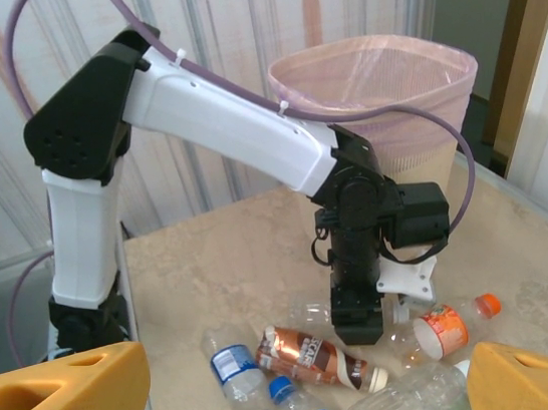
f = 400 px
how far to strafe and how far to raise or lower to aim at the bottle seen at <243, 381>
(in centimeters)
To center the bottle seen at <243, 381> on the tool axis, the gripper moves 7.7 cm left and 31.3 cm down.
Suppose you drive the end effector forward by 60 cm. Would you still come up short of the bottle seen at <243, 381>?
no
